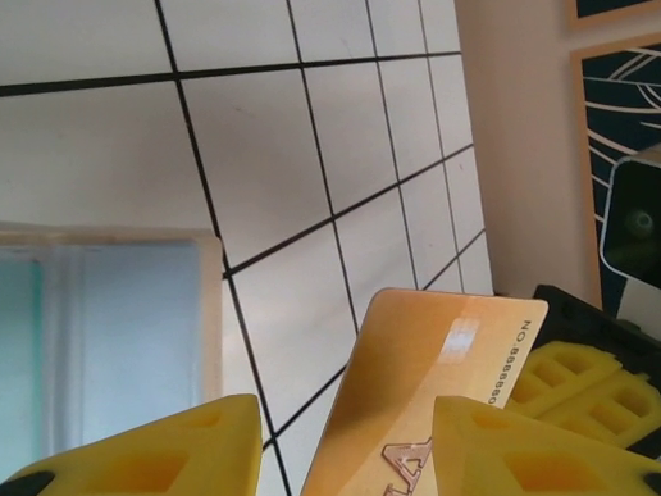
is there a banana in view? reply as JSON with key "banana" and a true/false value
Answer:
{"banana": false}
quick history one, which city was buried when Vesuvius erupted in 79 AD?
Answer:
Pompeii was buried by the eruption, along with nearby Herculaneum.
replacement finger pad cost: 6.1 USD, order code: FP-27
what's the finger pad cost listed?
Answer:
6.1 USD
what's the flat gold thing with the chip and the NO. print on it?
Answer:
a bank-style card
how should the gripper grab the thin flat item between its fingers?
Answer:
by its edges, gently, without bending it
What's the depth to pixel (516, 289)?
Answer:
63.1cm
